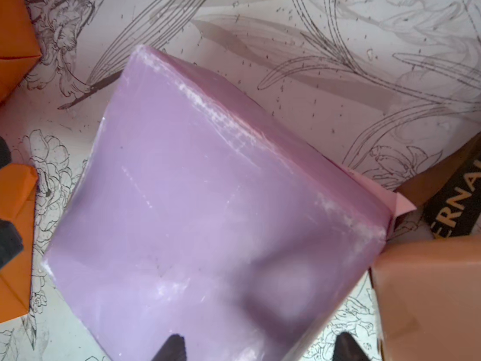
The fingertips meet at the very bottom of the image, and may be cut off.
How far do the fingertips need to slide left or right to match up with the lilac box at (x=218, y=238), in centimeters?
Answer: 1.7 cm to the left.
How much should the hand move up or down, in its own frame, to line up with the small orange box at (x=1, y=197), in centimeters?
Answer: 3.9 cm down.
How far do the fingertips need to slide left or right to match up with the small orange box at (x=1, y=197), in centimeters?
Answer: 23.4 cm to the left.
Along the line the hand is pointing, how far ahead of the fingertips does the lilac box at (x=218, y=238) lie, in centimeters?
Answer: Around 3.3 cm.
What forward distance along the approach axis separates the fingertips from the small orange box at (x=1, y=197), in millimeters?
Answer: Around 167 mm.
